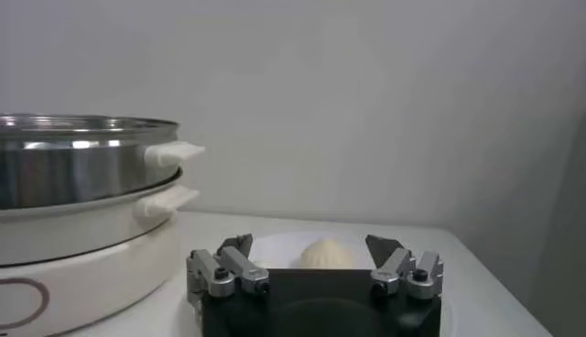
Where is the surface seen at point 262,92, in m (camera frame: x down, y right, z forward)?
(-0.161, -0.071, 0.628)

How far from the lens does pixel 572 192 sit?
595 millimetres

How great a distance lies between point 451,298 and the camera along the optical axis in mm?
397

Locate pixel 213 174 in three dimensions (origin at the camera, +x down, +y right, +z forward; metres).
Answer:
(0.010, -0.186, 0.675)

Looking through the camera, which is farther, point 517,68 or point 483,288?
point 517,68

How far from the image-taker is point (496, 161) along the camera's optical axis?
60.3cm

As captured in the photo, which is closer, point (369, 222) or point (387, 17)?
point (387, 17)

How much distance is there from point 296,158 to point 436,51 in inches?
13.61

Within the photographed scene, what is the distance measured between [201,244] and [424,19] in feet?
1.943

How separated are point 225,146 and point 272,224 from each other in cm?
20.0

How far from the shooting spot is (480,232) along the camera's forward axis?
25.17 inches

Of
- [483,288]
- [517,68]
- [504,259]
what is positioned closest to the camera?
[483,288]

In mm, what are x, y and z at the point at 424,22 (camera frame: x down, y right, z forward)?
(-280, 243, 565)

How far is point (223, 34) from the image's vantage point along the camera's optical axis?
61.5 cm

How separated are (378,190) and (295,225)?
19.4 cm

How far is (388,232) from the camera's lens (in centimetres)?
62.2

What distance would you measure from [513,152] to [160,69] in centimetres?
75.0

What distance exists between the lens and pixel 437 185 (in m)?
0.626

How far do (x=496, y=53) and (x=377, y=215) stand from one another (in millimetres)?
389

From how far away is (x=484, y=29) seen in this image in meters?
0.557

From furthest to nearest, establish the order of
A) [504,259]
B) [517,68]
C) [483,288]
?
1. [504,259]
2. [517,68]
3. [483,288]

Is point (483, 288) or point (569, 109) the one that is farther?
point (569, 109)

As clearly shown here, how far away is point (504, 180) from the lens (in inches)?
23.99
